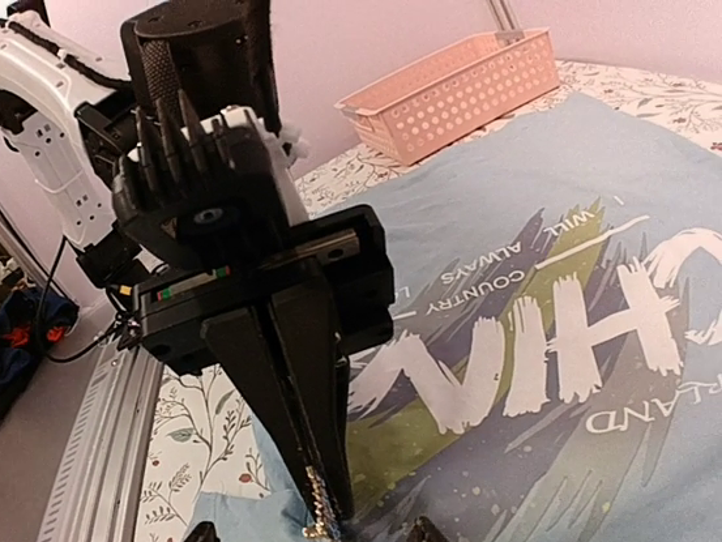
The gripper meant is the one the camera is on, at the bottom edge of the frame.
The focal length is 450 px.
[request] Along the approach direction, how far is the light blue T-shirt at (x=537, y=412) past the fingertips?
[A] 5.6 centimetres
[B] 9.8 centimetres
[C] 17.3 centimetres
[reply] [B] 9.8 centimetres
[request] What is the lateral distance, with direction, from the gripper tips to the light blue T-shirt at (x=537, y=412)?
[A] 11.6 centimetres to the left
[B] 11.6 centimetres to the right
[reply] [B] 11.6 centimetres to the right
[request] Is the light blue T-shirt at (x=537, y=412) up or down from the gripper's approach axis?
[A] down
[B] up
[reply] [A] down
